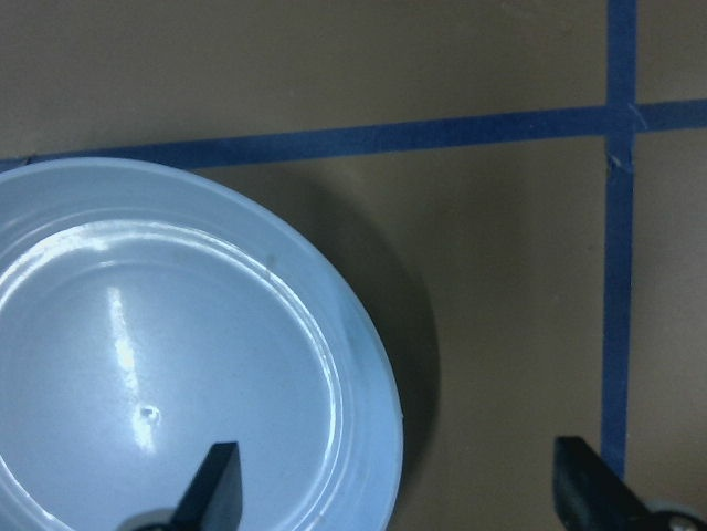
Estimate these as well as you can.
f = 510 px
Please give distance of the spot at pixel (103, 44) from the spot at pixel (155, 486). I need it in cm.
Just about 17.1 centimetres.
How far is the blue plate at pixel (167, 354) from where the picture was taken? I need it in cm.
Depth: 19.9 centimetres.
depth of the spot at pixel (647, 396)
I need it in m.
Somewhere near 0.198 metres.
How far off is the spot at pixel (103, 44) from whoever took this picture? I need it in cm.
Roughly 18.1 centimetres from the viewpoint.
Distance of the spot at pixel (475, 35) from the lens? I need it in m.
Its depth is about 0.176 metres.
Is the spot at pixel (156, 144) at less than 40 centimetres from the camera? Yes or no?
yes
